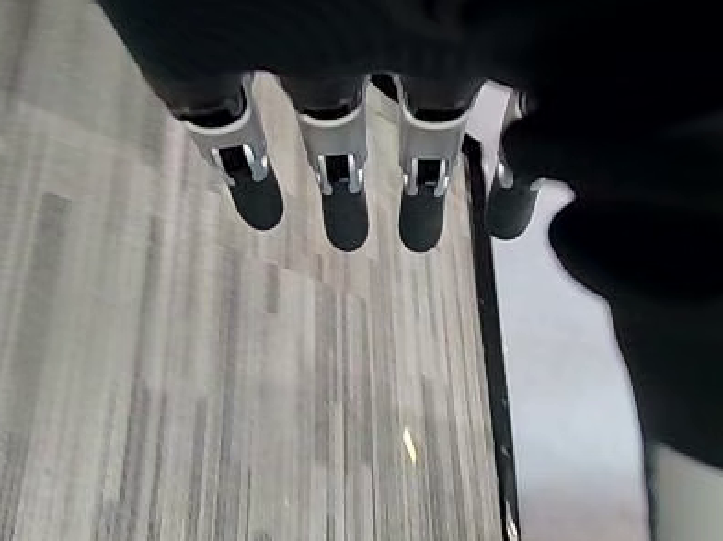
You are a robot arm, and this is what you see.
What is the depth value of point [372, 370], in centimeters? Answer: I'd estimate 100.0 cm.
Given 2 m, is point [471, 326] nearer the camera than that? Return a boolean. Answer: True
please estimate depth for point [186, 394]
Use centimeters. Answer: That's 74.1 cm.
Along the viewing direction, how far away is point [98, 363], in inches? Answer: Estimated at 26.4 in.
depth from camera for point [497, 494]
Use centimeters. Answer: Point [497, 494] sits about 113.5 cm away.
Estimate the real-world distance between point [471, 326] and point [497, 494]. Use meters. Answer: They're about 0.359 m apart.
